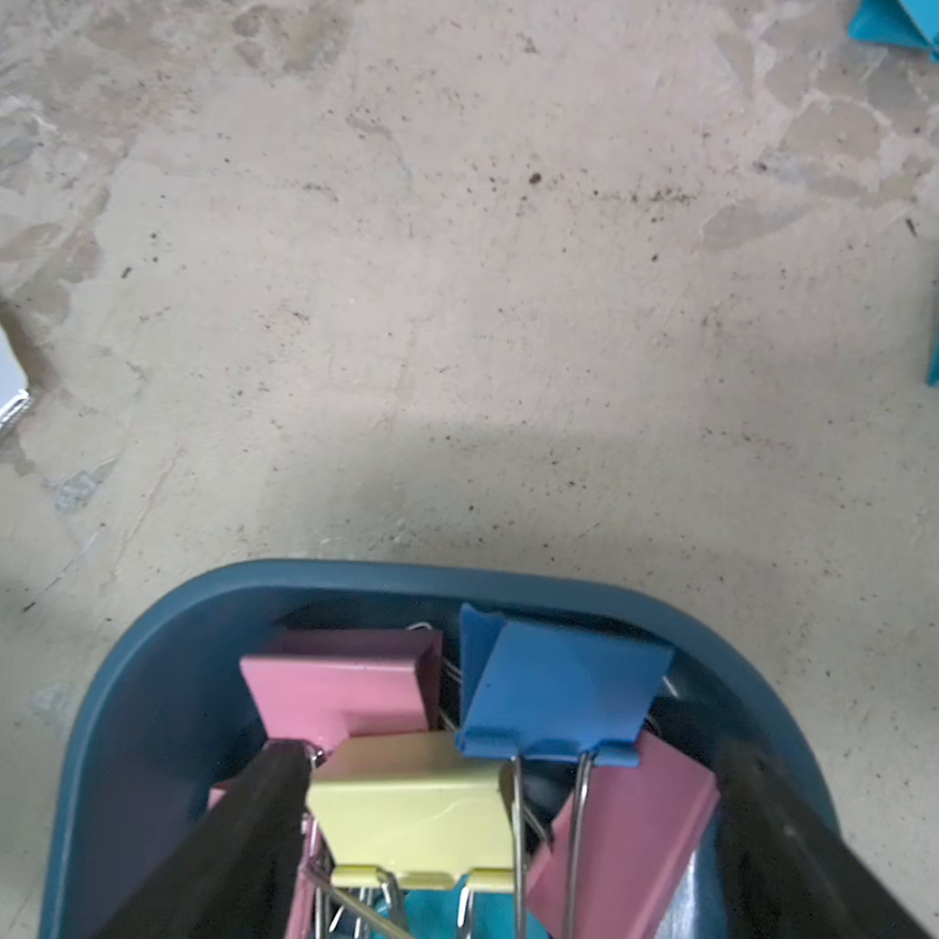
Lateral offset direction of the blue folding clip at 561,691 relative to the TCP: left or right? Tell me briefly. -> Right, as far as I can tell.
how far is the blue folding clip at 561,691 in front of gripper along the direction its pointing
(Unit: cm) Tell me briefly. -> 4.5cm more.
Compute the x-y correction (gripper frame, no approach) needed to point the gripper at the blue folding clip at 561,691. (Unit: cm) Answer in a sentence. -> Move 1.2cm right and 3.0cm down.
